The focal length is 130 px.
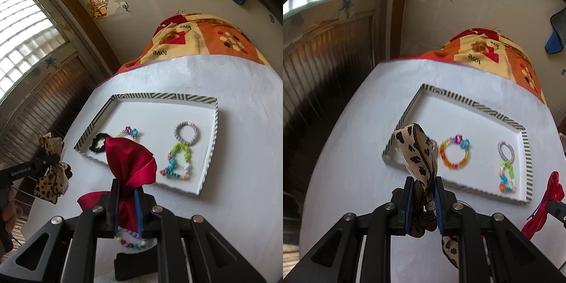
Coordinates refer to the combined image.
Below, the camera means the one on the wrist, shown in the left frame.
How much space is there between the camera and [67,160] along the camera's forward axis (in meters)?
0.375

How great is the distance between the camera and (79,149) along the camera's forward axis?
35.3 centimetres

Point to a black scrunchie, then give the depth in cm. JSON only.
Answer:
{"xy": [98, 145], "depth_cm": 36.1}

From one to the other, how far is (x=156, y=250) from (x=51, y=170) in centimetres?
21.1

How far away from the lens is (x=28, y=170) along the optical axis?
0.126 metres

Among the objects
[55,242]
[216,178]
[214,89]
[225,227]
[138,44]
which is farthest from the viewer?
[138,44]

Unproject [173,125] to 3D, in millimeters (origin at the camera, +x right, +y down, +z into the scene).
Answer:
(77, -38, 313)

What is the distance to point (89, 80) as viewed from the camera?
0.656m

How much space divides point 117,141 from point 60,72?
0.609 m

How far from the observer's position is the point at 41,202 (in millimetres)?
308

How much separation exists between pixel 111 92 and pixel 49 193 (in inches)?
16.62

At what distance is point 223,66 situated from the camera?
0.306 metres

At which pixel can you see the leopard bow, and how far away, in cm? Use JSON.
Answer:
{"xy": [52, 183], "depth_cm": 16.5}

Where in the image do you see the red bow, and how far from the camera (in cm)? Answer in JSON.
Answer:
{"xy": [131, 161], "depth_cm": 11.5}

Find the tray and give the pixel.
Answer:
[211,157]

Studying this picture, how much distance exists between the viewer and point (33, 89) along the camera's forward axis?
0.380m

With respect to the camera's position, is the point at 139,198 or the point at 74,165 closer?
the point at 139,198

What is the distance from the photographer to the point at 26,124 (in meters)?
0.382

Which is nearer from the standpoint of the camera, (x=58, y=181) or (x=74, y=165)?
(x=58, y=181)

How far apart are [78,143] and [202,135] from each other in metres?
0.321

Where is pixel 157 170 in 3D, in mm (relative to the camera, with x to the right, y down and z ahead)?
(33, 58, 260)
